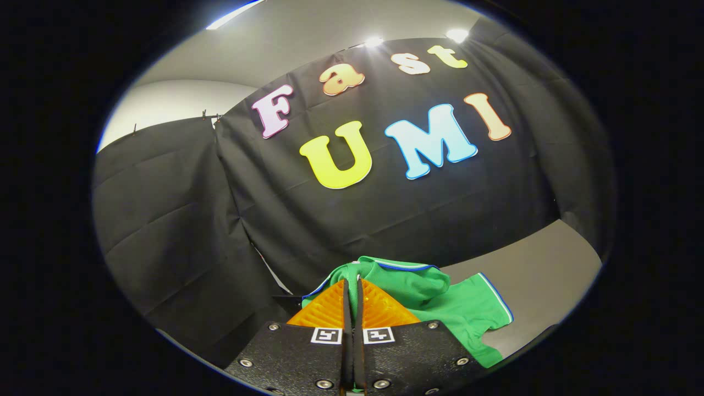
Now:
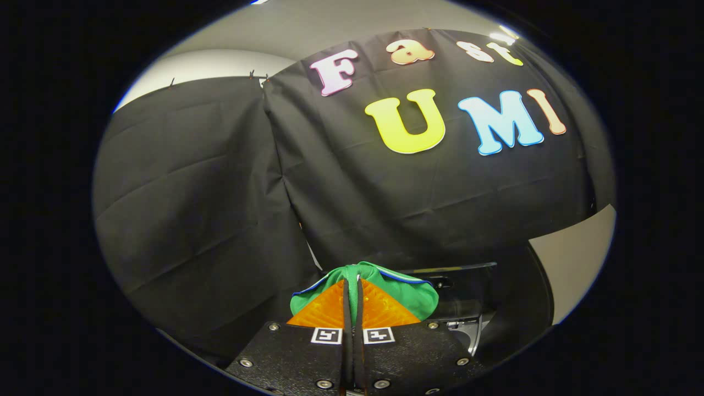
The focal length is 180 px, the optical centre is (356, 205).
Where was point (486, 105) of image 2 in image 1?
[413, 127]
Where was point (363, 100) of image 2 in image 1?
[298, 141]
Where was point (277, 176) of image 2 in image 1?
[235, 218]
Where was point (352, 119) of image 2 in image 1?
[290, 161]
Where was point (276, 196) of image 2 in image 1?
[238, 234]
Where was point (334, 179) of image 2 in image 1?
[281, 216]
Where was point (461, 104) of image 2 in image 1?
[387, 131]
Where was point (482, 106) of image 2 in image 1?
[408, 129]
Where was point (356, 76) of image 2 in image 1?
[291, 115]
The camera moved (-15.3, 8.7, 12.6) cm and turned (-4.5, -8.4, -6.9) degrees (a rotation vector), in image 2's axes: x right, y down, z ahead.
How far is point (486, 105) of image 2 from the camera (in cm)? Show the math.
In image 1: (413, 127)
Lens distortion: too large to triangulate
Depth ≈ 50.0 cm
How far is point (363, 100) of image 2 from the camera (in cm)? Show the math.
In image 1: (298, 141)
Lens distortion: too large to triangulate
Depth ≈ 67.9 cm
